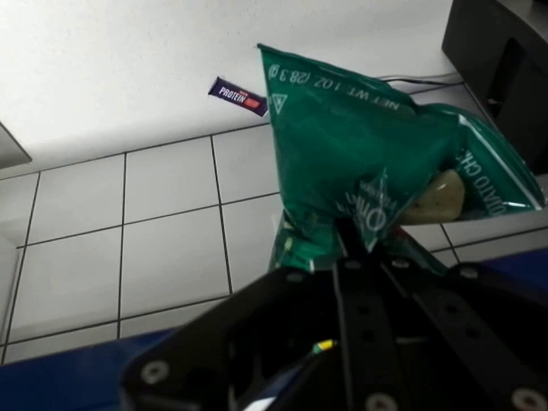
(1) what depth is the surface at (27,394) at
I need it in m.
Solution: 0.346 m
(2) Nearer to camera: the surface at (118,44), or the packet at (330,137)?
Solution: the packet at (330,137)
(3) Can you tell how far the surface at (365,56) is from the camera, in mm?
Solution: 867 mm
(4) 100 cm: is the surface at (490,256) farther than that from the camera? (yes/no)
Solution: no
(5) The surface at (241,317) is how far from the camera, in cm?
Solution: 10.2 cm
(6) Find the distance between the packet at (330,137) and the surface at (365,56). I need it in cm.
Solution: 79.2 cm
